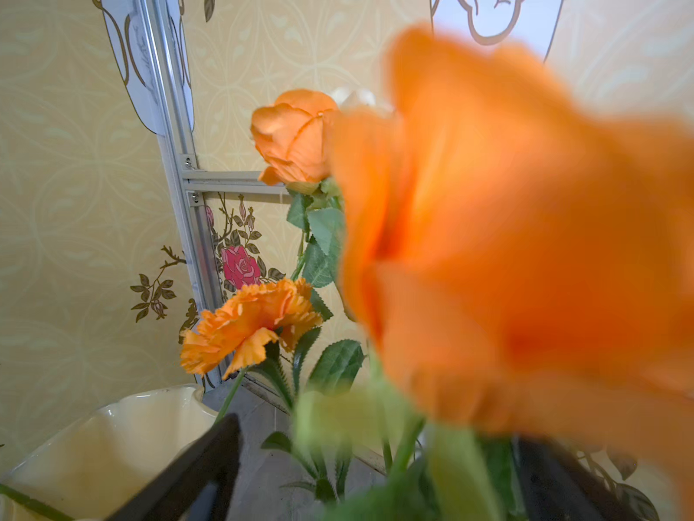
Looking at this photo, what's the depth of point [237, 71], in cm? 45.7
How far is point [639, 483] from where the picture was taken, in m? 0.262
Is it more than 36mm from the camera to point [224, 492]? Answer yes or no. yes
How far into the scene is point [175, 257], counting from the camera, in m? 0.616
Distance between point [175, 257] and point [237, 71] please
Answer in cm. 35.2
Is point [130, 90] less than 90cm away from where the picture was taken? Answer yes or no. yes
